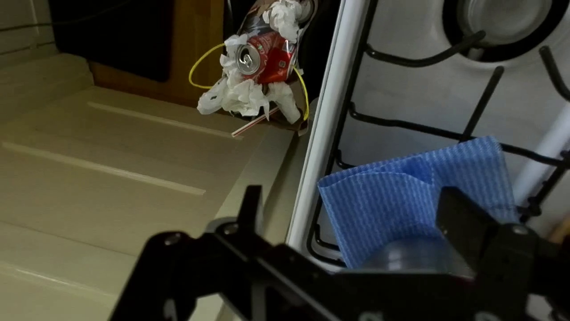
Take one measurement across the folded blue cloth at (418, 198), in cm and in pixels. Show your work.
True size ≈ 17.7 cm
Endpoints: (331, 224), (507, 172)
Size in pixels = √((507 - 331)² + (224 - 172)²) = 184 px
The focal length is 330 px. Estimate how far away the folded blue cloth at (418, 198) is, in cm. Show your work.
Distance = focal length · true size / size in pixels = 330 · 17.7 / 184 = 31.7 cm
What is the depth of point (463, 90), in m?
0.325
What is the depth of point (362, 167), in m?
0.339
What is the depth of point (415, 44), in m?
0.314
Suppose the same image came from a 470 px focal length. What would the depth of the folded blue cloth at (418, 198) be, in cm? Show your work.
Distance = focal length · true size / size in pixels = 470 · 17.7 / 184 = 45.2 cm
